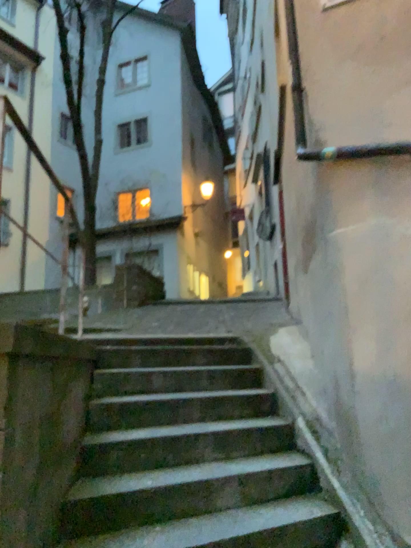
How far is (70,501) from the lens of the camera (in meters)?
2.14

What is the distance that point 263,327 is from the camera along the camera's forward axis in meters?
4.53

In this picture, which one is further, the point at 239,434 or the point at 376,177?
the point at 239,434

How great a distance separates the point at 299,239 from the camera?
13.1ft

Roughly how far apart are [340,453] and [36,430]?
6.02 ft

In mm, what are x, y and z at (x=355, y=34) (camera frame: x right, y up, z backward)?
(940, 1458, -2852)

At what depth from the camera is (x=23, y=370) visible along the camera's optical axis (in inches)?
60.9

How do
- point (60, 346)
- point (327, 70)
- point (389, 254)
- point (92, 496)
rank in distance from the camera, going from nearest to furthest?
point (60, 346) → point (92, 496) → point (389, 254) → point (327, 70)

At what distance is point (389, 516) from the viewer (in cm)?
226

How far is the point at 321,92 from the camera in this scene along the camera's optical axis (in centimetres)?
294

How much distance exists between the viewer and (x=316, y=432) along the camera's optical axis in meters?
3.00

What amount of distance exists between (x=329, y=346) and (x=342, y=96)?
1558mm

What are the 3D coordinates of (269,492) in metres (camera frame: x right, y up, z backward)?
(0.36, -1.26, -2.56)

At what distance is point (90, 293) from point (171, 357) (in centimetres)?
89

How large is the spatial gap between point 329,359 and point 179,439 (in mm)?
1046

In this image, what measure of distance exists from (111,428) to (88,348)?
1.65ft

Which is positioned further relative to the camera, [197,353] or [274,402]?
[197,353]

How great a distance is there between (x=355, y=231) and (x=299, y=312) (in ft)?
6.03

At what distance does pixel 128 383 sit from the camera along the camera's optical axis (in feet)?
10.7

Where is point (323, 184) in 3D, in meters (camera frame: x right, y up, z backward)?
(0.77, 0.55, -2.98)

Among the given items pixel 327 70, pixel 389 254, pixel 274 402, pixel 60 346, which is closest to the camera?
pixel 60 346

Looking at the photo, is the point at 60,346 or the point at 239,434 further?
the point at 239,434

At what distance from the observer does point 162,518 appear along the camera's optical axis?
7.31ft
